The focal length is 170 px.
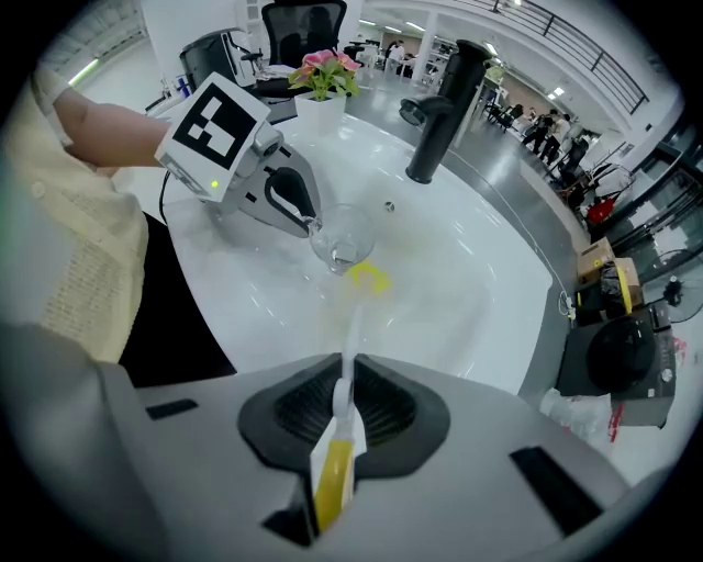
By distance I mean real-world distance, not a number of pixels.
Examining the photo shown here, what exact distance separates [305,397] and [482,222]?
0.305 m

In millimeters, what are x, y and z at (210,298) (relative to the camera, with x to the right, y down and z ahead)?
(-150, 25, 144)

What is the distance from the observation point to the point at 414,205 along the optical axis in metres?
0.229

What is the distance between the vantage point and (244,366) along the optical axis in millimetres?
128

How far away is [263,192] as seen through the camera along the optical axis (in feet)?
0.510

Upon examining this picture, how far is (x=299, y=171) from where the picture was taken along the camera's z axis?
0.176m

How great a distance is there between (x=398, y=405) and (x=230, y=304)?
17.1 centimetres

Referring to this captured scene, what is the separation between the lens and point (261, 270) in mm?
171

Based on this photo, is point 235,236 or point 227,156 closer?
point 227,156

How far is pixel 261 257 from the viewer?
0.176m

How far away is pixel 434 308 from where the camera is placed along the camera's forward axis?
202mm

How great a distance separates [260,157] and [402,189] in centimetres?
19.7

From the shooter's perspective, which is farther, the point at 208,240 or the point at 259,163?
the point at 208,240

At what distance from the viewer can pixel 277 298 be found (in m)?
0.166

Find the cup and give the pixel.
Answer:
(338, 245)

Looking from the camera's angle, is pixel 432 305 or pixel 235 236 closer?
pixel 235 236

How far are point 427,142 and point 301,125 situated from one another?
25.0cm

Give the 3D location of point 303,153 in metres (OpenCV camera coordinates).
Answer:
(-0.083, -0.212, 0.244)
